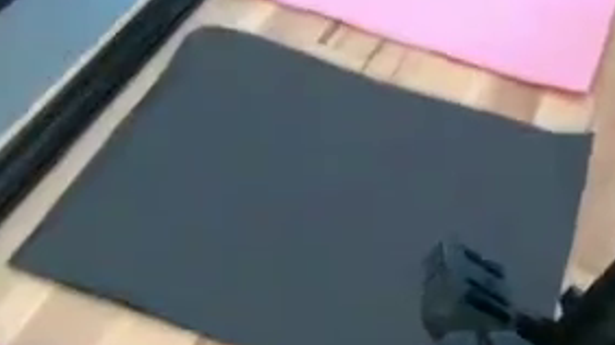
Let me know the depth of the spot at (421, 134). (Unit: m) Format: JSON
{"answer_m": 0.493}
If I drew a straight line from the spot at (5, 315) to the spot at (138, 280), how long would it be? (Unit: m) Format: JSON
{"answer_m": 0.070}
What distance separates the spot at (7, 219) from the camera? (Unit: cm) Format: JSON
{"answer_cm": 44.4}
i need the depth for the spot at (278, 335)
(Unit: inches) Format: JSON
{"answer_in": 15.5}
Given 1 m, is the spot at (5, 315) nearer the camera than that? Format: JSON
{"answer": true}
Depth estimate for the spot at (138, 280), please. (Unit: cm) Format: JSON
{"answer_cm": 41.6}
